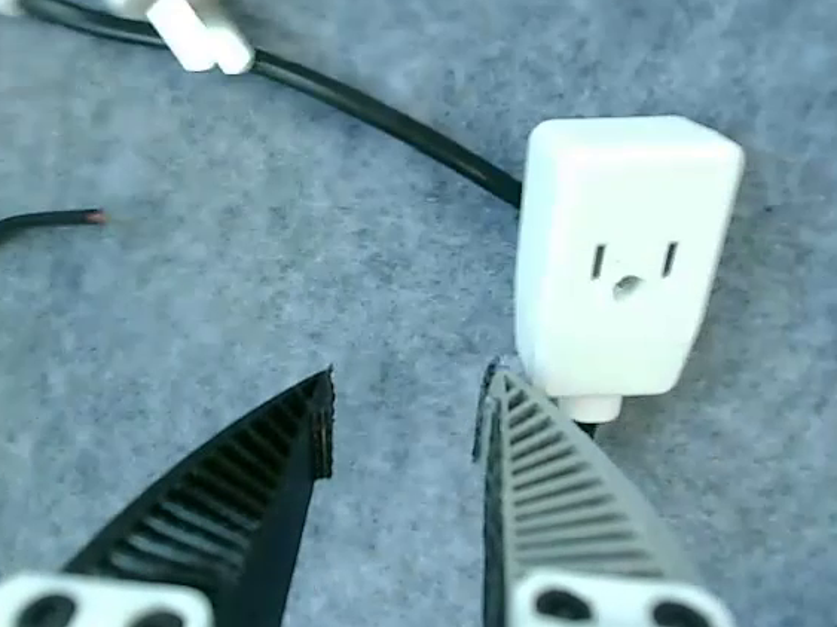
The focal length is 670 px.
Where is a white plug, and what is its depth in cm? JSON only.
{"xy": [626, 204], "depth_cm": 11.0}
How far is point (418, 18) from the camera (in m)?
0.125
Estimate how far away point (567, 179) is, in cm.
10.9
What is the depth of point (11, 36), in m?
0.144
